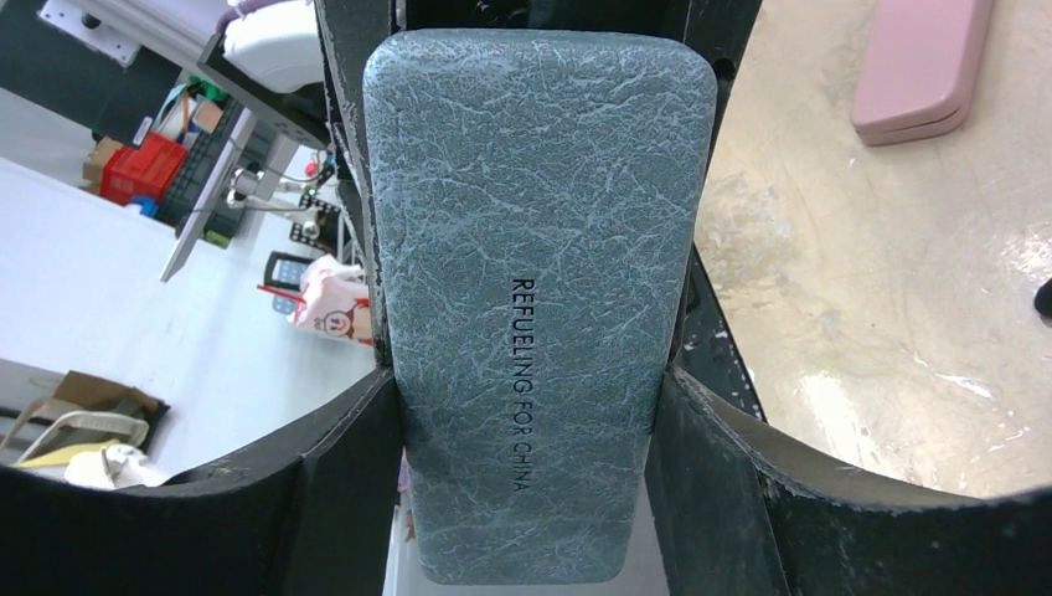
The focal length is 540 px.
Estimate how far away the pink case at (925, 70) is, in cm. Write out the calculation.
True size ≈ 7.9 cm
Endpoints: (863, 57), (975, 82)
Apparent size = √((975 − 863)² + (82 − 57)²) = 115 px
Depth = focal length × true size / apparent size = 540 × 7.9 / 115 = 37.1 cm
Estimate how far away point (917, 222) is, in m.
0.364
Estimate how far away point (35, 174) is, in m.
2.430
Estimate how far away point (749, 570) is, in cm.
7.6
